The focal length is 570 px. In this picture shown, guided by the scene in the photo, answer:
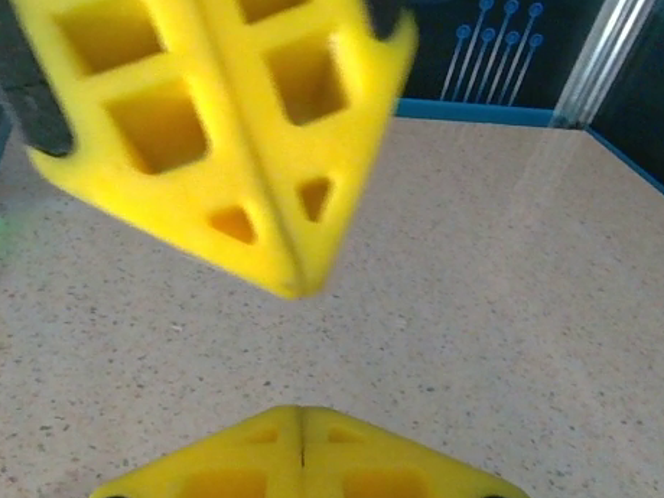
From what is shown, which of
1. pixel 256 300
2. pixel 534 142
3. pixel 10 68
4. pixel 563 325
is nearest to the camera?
pixel 10 68

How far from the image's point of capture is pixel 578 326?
45.1 cm

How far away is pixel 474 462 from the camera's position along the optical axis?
0.335m

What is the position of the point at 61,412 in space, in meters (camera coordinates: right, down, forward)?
(-0.146, 0.088, 0.298)

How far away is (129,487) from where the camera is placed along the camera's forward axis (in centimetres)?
6.6

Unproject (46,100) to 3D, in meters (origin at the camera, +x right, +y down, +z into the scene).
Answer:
(-0.033, -0.017, 0.062)

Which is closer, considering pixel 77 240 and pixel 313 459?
pixel 313 459

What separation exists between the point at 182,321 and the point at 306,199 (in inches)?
12.29

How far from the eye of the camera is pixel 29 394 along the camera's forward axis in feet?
0.992

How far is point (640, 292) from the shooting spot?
507 mm

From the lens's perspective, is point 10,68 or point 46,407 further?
point 46,407

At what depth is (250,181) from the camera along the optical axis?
0.069 m

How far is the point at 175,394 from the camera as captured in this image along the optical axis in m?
0.324

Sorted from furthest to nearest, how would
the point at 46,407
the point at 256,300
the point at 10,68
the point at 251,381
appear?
the point at 256,300 > the point at 251,381 > the point at 46,407 > the point at 10,68

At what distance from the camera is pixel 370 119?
7.3 centimetres

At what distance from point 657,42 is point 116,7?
2.739 feet

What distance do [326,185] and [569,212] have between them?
0.575 m

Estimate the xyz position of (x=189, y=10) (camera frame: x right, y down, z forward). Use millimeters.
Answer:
(-16, -27, 62)

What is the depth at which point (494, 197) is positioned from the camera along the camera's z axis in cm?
58.7

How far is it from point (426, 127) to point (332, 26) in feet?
2.115

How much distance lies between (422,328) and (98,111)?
368 millimetres

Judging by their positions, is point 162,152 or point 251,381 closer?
point 162,152
